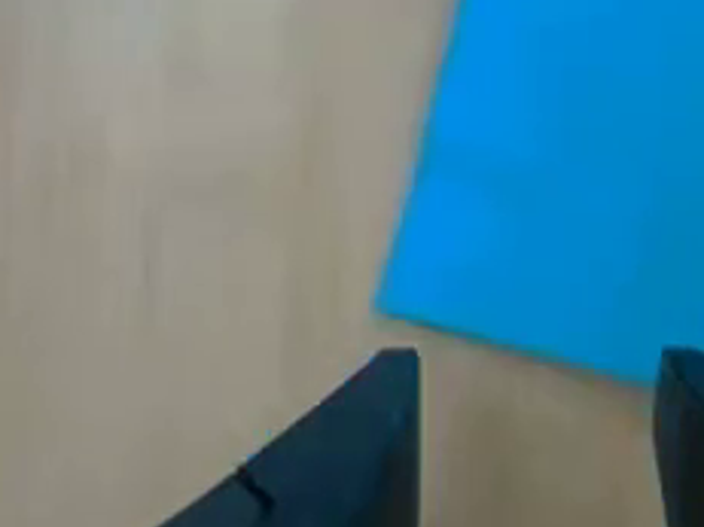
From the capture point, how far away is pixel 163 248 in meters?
0.15

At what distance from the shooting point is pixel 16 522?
0.14 metres

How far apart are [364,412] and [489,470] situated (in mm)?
48

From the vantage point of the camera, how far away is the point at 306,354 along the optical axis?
13.9cm

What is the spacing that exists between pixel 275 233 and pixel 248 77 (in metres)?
0.03

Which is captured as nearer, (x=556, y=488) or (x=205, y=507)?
(x=205, y=507)

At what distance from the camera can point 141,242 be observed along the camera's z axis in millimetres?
148

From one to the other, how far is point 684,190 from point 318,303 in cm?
5.3

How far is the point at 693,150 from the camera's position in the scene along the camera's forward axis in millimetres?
131

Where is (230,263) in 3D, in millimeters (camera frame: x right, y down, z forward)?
(-17, 0, 145)

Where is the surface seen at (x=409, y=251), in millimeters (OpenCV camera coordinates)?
(8, -2, 138)

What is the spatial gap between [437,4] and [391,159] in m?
0.03

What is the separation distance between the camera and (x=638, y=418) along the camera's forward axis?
129mm

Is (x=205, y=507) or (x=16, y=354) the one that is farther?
(x=16, y=354)

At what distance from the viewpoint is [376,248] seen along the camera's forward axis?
0.14m

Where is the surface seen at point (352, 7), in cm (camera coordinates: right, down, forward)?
(0.0, -3.9, 14.9)

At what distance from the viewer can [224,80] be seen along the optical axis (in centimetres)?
15.1

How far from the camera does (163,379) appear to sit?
143mm

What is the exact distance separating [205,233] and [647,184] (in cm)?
6.4

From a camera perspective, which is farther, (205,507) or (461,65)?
(461,65)

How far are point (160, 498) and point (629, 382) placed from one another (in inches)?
2.61
